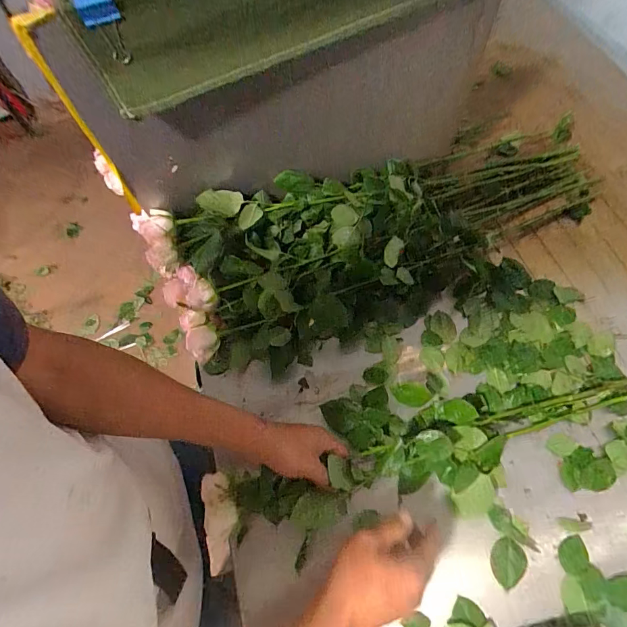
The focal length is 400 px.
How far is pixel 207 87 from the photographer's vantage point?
1.305 feet

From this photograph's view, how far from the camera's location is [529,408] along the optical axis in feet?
1.76

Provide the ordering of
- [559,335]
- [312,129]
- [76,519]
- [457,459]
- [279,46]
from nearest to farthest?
[76,519] → [279,46] → [457,459] → [559,335] → [312,129]

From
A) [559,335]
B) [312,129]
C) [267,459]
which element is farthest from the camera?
[312,129]

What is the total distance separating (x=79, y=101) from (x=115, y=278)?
117.0cm

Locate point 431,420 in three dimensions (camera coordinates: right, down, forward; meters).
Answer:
(0.158, 0.143, 0.539)

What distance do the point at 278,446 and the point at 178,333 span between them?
1074 millimetres

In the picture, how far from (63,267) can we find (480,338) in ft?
4.75

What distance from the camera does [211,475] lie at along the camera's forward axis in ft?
1.68

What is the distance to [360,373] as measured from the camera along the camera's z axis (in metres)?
0.60

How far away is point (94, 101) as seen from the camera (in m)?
0.39

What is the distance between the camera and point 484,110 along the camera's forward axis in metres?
0.75

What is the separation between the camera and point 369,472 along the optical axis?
0.50 m

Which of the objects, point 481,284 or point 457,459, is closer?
point 457,459

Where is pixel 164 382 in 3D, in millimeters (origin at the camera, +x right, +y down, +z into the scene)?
(-157, 72, 426)

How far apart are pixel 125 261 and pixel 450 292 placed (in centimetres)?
131.4

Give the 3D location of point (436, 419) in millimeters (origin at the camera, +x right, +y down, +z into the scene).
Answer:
(163, 140, 534)

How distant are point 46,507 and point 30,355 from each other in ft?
0.52

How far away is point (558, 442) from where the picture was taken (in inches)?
21.07

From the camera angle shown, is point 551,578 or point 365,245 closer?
point 551,578

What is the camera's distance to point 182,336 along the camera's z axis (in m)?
1.44

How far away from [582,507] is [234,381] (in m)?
0.48
